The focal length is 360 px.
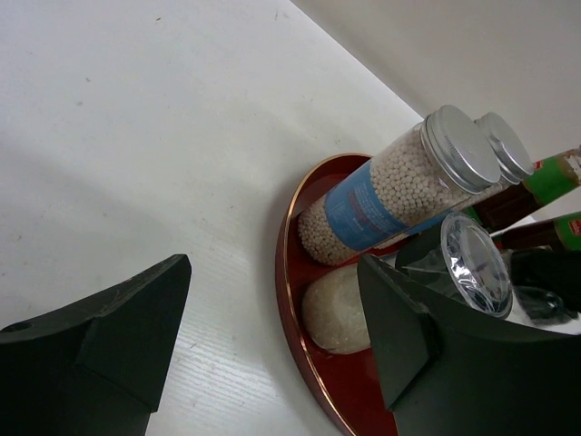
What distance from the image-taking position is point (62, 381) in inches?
2.66

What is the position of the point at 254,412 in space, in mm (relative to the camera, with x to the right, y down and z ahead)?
(-19, 122, 226)

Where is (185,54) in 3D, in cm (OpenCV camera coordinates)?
(-9.2, -15.7, 32.8)

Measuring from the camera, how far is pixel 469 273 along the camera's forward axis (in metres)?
0.180

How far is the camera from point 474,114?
59.7 cm

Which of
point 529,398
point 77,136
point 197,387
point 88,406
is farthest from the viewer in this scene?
point 77,136

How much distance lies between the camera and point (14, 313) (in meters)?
0.178

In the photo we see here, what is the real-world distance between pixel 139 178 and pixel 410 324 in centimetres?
21.7

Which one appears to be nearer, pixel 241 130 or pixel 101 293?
pixel 101 293

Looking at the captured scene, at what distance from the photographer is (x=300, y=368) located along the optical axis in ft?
0.828

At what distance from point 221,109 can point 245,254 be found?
14.2 centimetres

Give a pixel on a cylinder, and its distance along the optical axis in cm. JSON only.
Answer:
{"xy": [390, 195], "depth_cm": 23.2}

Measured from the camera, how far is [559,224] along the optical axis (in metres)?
0.312

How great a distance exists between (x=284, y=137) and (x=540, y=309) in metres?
0.261

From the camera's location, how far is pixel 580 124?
1.847 feet

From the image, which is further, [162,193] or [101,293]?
[162,193]

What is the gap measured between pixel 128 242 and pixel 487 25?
1.809 ft

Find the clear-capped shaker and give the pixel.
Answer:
[472,263]

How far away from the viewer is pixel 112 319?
3.39 inches
